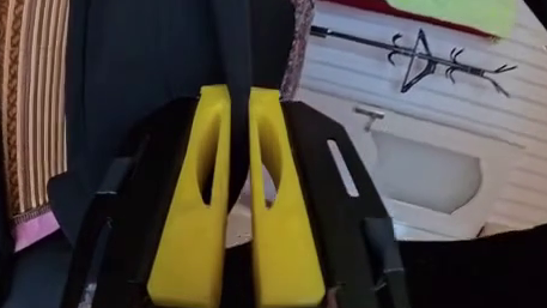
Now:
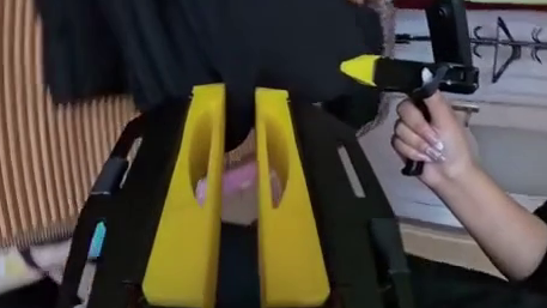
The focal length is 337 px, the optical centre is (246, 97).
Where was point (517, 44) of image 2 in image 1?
[434, 60]
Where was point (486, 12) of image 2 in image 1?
[409, 22]
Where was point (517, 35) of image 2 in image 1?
[436, 51]
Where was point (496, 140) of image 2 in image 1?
[396, 150]
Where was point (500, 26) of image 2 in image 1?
[420, 39]
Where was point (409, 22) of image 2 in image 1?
[329, 16]
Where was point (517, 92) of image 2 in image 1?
[425, 107]
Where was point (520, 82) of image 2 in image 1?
[429, 96]
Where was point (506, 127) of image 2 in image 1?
[408, 138]
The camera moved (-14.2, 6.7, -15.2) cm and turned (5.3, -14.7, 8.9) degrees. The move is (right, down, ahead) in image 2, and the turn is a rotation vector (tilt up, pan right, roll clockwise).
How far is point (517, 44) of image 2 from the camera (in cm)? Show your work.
In image 1: (434, 60)
Lens distortion: too large to triangulate
Estimated depth ≈ 246.4 cm
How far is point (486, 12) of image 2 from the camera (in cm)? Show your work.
In image 1: (409, 22)
Lens distortion: too large to triangulate
Estimated depth ≈ 259.6 cm
